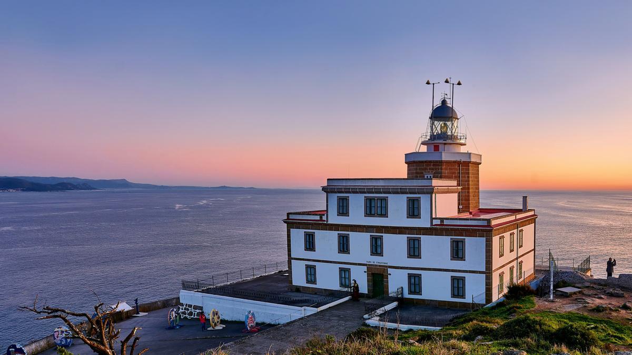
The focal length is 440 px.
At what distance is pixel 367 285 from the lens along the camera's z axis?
97.6 ft

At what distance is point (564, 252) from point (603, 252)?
22.4 ft

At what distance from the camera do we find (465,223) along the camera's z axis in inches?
1070

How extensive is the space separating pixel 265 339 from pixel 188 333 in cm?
952

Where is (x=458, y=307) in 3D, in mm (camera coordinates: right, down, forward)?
(8771, 8009, 27000)

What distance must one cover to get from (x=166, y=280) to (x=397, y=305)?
34.4 metres

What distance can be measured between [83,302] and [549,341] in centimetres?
4257

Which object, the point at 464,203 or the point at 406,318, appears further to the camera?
the point at 464,203

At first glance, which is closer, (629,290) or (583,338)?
(583,338)

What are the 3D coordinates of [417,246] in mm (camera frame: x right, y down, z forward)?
(6532, 4456, 28109)

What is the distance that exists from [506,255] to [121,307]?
28295mm

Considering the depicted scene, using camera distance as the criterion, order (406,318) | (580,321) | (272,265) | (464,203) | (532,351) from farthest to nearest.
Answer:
(272,265), (464,203), (406,318), (580,321), (532,351)

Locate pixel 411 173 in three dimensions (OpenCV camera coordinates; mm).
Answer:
(7600, -295, 35062)

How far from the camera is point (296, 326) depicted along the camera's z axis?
23.8 m

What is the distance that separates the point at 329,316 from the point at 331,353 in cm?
1218

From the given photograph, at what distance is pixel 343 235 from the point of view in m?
30.5

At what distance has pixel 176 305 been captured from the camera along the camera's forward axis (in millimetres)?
37344

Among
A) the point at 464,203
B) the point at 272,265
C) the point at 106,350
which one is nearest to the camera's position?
the point at 106,350

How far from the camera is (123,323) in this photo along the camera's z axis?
108 ft

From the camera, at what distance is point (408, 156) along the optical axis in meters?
35.0

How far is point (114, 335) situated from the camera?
860 centimetres

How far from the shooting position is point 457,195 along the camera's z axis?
3169 centimetres

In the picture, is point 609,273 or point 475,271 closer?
point 475,271
